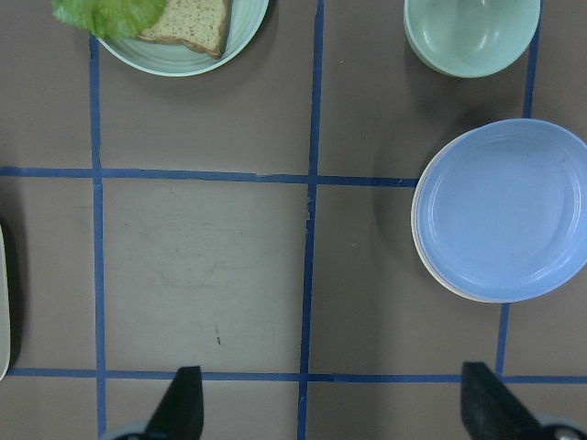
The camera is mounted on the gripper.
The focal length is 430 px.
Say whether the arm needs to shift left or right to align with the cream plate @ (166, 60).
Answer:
Left
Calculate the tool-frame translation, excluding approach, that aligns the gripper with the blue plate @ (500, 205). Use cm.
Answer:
22.1 centimetres to the right, 3.8 centimetres up
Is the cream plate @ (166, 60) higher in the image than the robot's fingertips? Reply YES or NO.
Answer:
YES
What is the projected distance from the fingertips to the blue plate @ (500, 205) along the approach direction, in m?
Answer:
About 0.340 metres
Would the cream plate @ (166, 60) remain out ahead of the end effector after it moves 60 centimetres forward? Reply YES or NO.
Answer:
NO
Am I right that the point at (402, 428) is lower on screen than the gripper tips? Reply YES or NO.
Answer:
YES
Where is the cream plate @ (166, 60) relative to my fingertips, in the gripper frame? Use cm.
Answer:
15.4 centimetres to the left, 19.6 centimetres up, 31.8 centimetres forward
